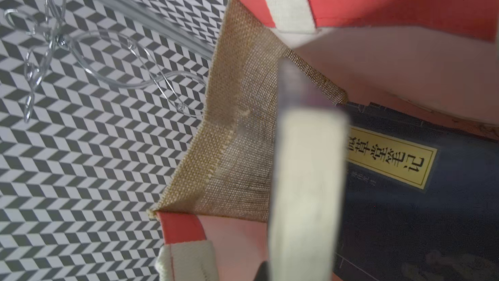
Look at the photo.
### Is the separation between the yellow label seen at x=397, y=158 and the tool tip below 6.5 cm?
Nope.

